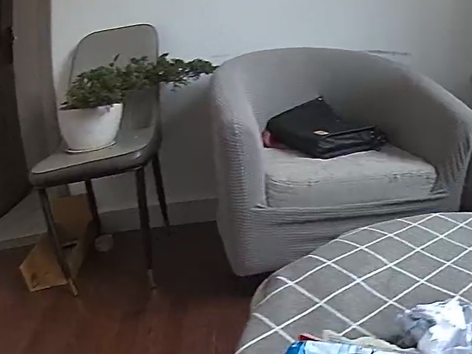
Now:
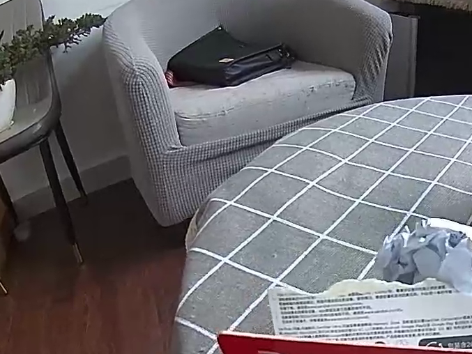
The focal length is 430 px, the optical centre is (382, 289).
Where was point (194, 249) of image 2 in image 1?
[255, 314]
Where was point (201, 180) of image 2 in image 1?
[279, 242]
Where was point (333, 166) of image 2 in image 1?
[379, 268]
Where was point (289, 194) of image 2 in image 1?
[338, 285]
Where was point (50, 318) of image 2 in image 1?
[113, 330]
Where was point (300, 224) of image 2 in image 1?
[341, 312]
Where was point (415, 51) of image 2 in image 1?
out of view
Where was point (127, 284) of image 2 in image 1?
[193, 319]
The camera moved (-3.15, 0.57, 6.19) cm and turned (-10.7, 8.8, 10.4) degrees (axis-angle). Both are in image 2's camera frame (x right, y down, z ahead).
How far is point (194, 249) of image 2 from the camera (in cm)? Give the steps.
In image 1: (255, 314)
Lens distortion: too large to triangulate
Depth by eye ≈ 21.0 cm
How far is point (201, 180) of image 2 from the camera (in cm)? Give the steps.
In image 1: (279, 242)
Lens distortion: too large to triangulate
Depth by eye ≈ 92.6 cm
